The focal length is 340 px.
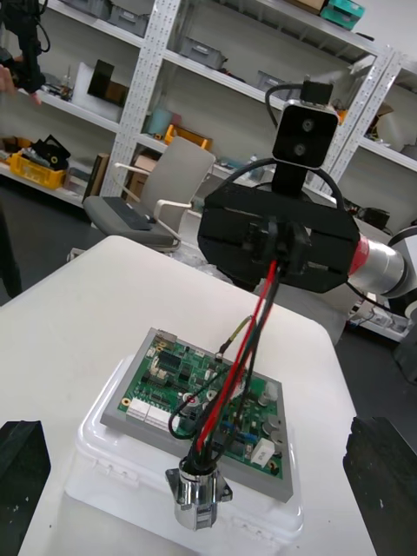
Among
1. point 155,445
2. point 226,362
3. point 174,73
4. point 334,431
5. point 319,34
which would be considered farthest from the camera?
point 174,73

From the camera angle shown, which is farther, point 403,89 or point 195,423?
point 403,89

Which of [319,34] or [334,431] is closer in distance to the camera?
[334,431]

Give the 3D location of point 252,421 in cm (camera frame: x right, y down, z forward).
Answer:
(5.1, 15.9, 37.1)

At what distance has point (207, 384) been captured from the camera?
39.4 centimetres

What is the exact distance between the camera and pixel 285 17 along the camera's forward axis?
2055mm

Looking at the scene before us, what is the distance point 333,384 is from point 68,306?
24.20 inches

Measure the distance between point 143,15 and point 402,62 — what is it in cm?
167.2

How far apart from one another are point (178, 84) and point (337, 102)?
122.7 centimetres

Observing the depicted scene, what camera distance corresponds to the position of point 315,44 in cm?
231.4

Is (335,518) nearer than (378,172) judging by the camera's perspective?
Yes

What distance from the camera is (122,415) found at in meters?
0.323

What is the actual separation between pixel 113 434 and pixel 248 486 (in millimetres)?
138

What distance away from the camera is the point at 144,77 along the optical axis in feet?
7.808

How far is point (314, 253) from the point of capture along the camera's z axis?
0.855 feet

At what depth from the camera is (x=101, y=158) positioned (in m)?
2.555

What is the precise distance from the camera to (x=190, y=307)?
853mm

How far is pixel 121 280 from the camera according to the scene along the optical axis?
838 millimetres

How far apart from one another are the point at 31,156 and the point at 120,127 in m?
0.743

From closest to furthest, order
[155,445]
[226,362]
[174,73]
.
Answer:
[155,445] → [226,362] → [174,73]

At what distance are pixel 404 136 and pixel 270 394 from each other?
2.789 metres

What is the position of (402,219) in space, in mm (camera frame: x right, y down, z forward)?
(1695, -494, 2910)

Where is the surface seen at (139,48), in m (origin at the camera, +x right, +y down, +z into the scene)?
(-0.481, -1.664, 2.452)
